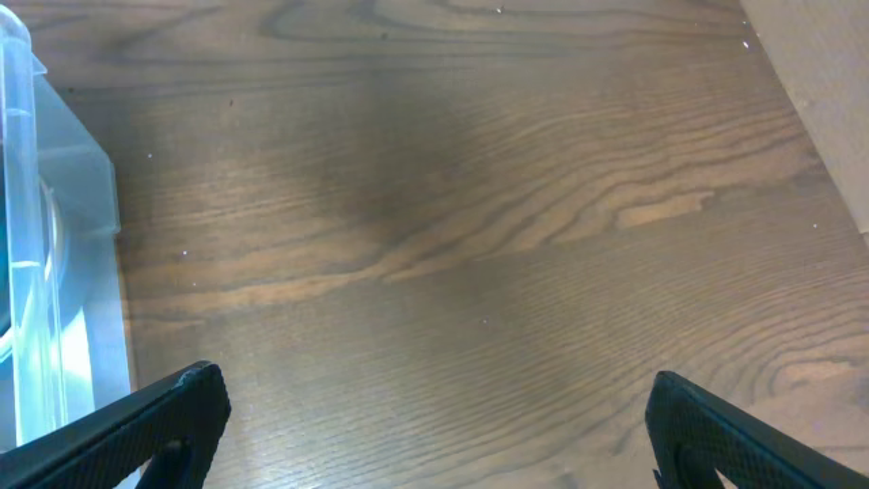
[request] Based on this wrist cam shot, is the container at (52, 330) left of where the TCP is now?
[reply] Yes
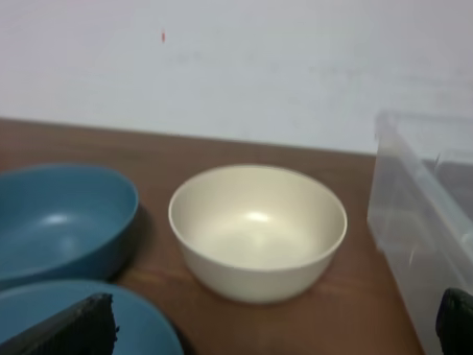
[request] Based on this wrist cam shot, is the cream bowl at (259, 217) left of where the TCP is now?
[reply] Yes
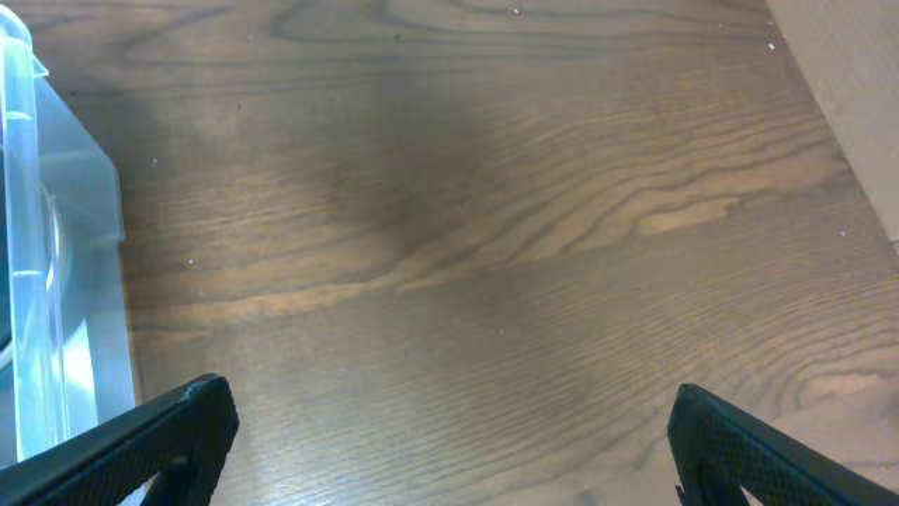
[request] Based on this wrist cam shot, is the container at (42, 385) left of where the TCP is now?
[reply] Yes
